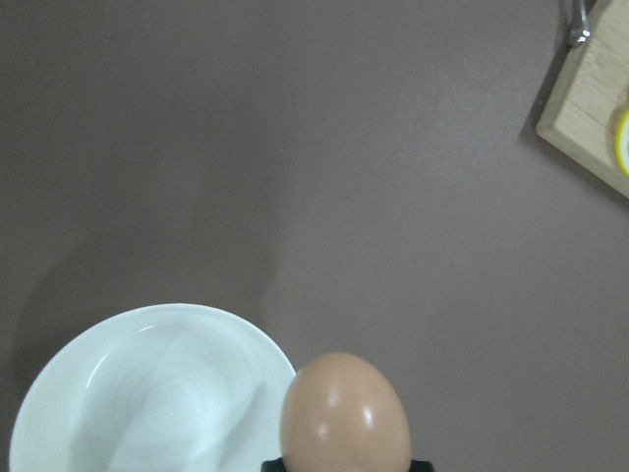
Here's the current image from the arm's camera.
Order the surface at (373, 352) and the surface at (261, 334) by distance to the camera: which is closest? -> the surface at (261, 334)
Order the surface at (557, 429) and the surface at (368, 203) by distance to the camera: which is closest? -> the surface at (368, 203)
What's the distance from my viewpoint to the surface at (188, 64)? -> 229 mm
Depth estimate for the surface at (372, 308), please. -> 261 mm
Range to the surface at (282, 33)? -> 242 mm
